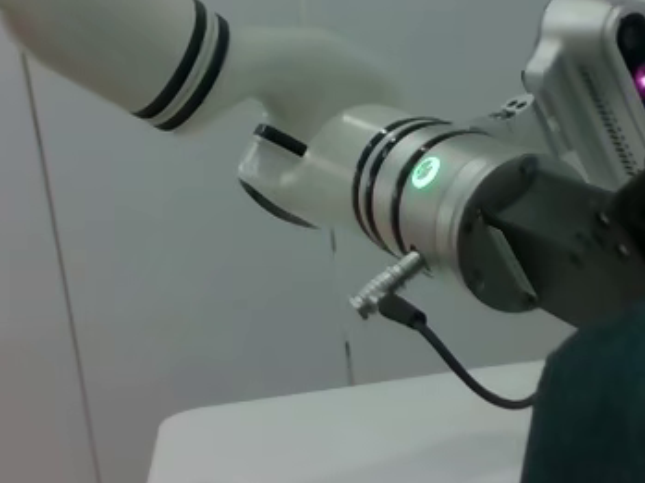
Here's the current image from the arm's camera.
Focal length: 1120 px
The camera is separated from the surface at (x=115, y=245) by 1.5 m.
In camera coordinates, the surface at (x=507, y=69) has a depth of 1.5 m.
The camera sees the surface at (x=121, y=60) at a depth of 0.5 m.
